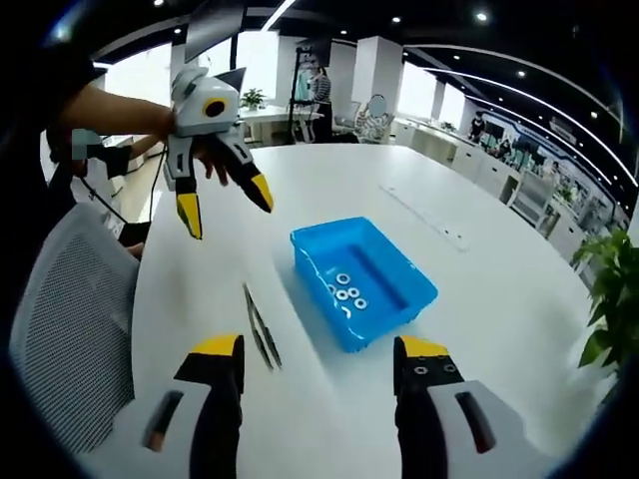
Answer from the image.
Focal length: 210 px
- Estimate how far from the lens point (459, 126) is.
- 4.61 metres.
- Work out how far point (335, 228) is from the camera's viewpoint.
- 0.30 metres.
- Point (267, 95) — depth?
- 3.29 metres.
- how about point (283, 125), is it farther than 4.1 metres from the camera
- No.
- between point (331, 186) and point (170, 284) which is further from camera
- Point (331, 186).
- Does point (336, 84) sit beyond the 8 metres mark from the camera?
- No.
